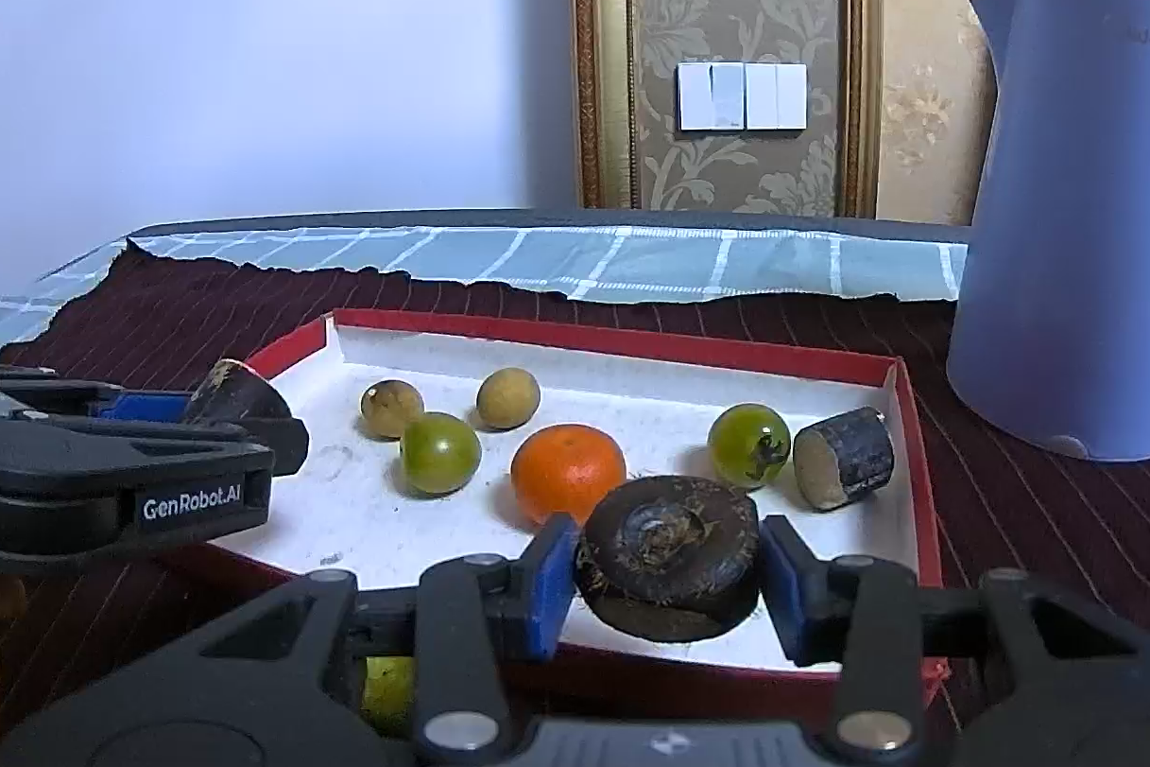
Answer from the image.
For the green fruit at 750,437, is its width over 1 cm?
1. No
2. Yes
2
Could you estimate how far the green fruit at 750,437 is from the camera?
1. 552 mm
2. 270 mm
2
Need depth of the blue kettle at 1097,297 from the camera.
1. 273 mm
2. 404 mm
1
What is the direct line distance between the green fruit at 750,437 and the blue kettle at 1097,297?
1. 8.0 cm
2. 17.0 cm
2
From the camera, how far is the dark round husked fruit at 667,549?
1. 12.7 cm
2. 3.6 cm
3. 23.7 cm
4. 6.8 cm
1
